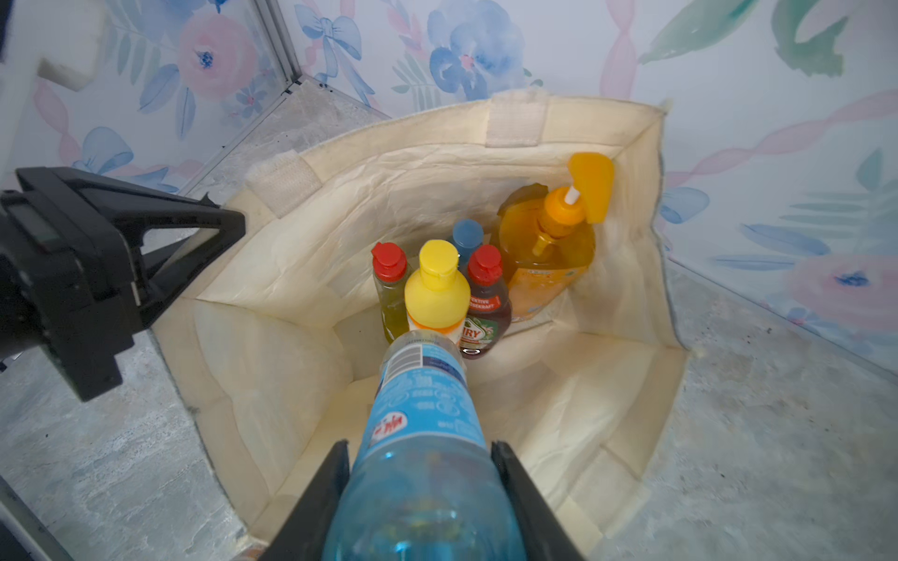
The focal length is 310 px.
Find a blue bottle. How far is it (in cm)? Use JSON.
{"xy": [419, 423], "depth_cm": 8.9}
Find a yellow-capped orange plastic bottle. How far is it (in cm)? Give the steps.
Position in the image: (547, 238)
Endpoints: (526, 200), (586, 268)
Size in the image = sqrt((586 - 526)**2 + (268 - 200)**2) = 91 px
Physical size ~ 8.5 cm
Depth = focal length * physical size / size in the image = 310 * 8.5 / 91 = 29.0 cm
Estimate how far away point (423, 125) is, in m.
0.226
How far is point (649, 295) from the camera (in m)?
0.217
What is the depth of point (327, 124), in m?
0.591
